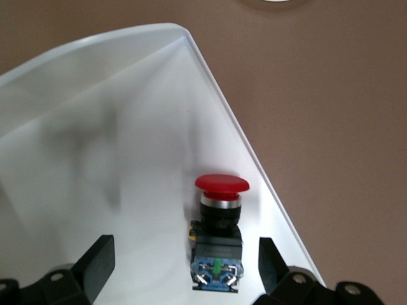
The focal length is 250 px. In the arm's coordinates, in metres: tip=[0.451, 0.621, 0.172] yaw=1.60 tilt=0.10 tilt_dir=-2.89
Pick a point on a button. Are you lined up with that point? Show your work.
Button: at (218, 235)
Spot straight below the gripper: (189, 239)
Gap right in the picture ≈ 0.020 m
Gap up in the picture ≈ 0.003 m
Picture right, in the arm's axes = (cos(yaw), sin(yaw)) = (cos(1.60), sin(1.60)) = (-0.029, 1.000)
Picture up, in the arm's axes = (-sin(yaw), cos(yaw)) = (-1.000, -0.029)
Move = gap right × picture right + gap up × picture up = 0.020 × (-0.029, 1.000) + 0.003 × (-1.000, -0.029) = (-0.004, 0.020) m
Target = tip + move = (0.451, 0.621) + (-0.004, 0.020) = (0.447, 0.641) m
Length of the move = √((-0.004)² + 0.020²) = 0.02040 m
Lined up (within 0.02 m)? 0.02040 ≥ 0.02, so no
